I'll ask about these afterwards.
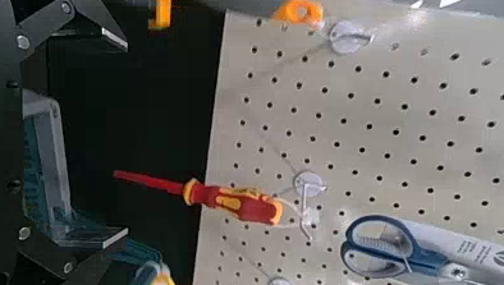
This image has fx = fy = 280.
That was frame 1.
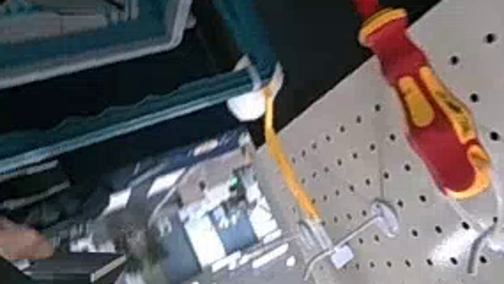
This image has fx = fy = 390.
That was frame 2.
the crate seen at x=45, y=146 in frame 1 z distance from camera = 0.266 m
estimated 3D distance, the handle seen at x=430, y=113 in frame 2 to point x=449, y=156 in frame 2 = 0.021 m
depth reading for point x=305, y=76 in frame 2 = 0.429 m
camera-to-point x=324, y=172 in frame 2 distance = 0.425 m
